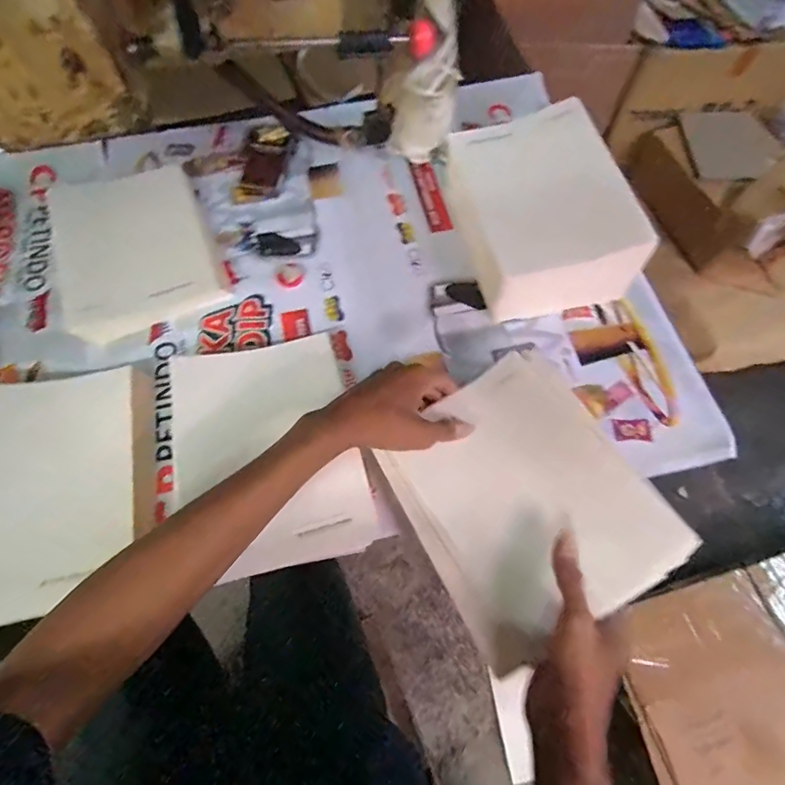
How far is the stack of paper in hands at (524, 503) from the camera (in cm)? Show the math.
Endpoints: (455, 392), (608, 615)
True size ≈ 24.3 cm
Size in the image = √((608 - 455)² + (615 - 392)²) = 270 px
Focal length ≈ 460 px
Depth = focal length · true size / size in the image = 460 · 24.3 / 270 = 41.4 cm
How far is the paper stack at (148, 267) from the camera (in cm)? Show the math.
Endpoints: (52, 283), (209, 231)
True size ≈ 20.2 cm
Size in the image = √((209 - 52)² + (283 - 231)²) = 165 px
Depth = focal length · true size / size in the image = 460 · 20.2 / 165 = 56.3 cm
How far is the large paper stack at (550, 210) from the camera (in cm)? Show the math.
Endpoints: (511, 121), (587, 307)
True size ≈ 23.3 cm
Size in the image = √((587 - 511)² + (307 - 121)²) = 201 px
Depth = focal length · true size / size in the image = 460 · 23.3 / 201 = 53.3 cm
